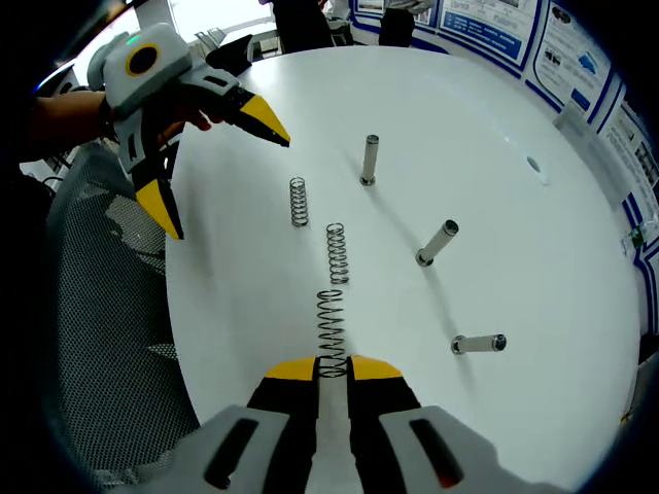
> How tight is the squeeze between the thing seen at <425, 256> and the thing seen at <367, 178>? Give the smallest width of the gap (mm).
86
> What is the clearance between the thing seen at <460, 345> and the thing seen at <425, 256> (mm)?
67
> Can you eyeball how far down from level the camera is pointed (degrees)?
65
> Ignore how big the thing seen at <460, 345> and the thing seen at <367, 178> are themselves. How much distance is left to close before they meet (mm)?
166
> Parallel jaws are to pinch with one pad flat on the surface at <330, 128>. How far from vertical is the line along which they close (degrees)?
0
